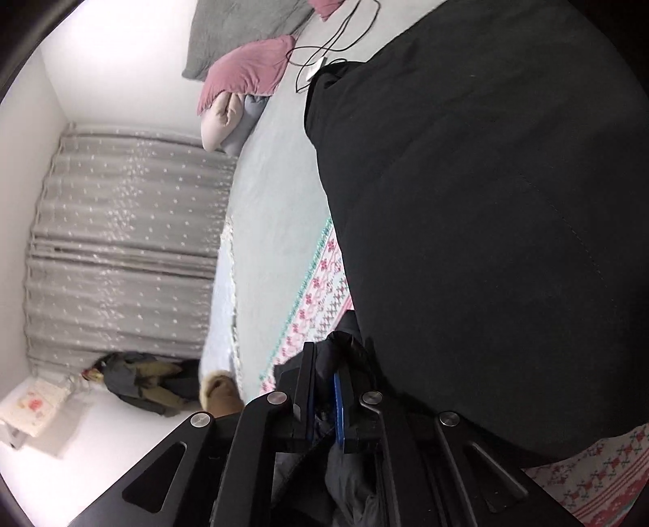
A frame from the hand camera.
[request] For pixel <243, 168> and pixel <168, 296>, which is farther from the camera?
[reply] pixel <168, 296>
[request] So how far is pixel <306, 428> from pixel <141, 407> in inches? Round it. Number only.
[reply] 94
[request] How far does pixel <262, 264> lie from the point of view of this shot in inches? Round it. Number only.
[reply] 23
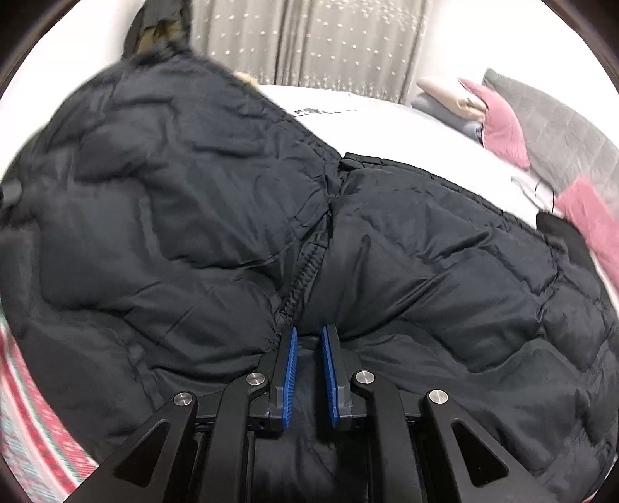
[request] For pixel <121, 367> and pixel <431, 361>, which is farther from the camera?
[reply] pixel <431, 361>
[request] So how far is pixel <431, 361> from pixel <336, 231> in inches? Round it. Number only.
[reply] 3
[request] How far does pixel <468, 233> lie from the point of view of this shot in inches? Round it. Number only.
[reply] 6
